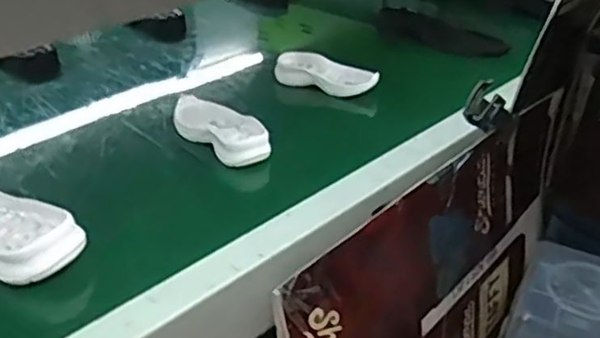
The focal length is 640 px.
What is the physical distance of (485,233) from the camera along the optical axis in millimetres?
767

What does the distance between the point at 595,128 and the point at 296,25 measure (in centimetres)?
99.2

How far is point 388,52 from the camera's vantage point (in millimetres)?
1599

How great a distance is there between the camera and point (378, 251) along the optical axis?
608 millimetres

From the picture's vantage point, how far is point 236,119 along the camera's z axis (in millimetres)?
749

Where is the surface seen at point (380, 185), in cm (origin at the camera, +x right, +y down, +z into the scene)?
(8.1, 1.7, 64.8)

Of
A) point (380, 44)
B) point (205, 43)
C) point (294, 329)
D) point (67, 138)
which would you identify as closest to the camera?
point (294, 329)

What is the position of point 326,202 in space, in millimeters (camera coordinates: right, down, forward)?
(25, 32, 609)

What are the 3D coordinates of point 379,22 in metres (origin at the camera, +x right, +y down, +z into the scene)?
(0.186, -0.343, 1.524)

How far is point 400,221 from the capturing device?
0.627 meters

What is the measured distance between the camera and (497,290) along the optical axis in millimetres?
841

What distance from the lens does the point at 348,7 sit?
61.06 inches

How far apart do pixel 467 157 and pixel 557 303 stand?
0.625ft

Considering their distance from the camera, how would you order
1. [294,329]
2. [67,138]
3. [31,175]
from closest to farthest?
1. [294,329]
2. [31,175]
3. [67,138]

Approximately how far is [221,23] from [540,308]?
1260mm

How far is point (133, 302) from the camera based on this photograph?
487mm

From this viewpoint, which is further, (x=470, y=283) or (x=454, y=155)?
(x=470, y=283)

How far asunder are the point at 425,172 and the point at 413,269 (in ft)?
0.328

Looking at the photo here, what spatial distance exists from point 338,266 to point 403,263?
10.1 centimetres

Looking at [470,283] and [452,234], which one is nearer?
[452,234]

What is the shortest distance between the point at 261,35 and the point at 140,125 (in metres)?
1.019

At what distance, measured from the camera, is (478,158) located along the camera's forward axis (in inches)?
28.05

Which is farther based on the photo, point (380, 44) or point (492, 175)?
point (380, 44)
